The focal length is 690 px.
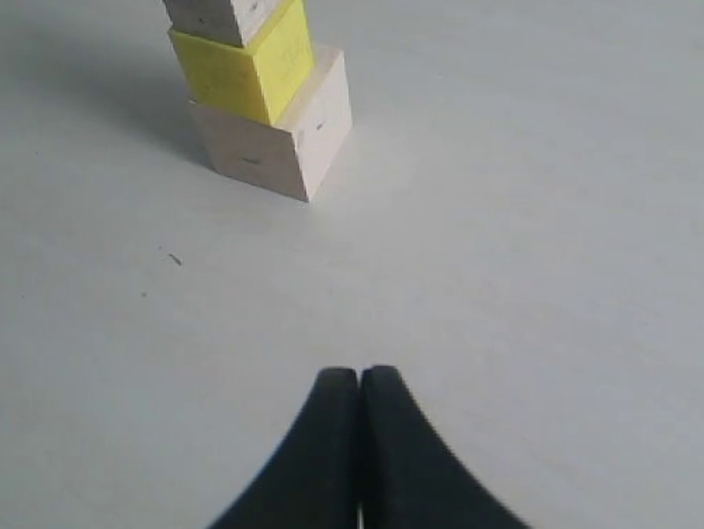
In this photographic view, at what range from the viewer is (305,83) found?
458mm

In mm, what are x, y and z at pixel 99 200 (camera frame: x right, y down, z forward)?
(-194, -49, 532)

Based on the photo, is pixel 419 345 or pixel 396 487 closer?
pixel 396 487

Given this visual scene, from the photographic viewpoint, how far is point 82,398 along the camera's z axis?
451 millimetres

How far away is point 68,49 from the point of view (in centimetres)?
62.2

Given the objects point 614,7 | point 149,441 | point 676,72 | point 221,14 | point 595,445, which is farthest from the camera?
point 614,7

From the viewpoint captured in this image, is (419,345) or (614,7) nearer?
(419,345)

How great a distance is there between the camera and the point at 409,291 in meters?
0.465

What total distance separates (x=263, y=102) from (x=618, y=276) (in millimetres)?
255

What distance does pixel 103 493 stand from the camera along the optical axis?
1.380 feet

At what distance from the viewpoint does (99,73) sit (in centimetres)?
60.3

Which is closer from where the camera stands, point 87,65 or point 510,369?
point 510,369

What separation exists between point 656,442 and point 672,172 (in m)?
0.196

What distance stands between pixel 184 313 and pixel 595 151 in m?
0.316

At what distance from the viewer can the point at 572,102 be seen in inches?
20.99

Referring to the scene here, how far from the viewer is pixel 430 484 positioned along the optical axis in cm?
8.1

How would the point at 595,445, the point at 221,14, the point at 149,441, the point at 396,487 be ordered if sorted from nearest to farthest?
the point at 396,487, the point at 221,14, the point at 595,445, the point at 149,441

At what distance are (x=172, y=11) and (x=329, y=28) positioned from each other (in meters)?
0.234

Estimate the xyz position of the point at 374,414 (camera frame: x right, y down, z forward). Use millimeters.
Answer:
(3, 21, 99)

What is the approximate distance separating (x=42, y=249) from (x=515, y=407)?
0.352m

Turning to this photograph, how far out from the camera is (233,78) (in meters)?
0.417

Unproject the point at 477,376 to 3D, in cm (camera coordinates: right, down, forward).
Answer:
(7.7, 6.9, 43.2)

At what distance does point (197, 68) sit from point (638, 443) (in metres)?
0.342
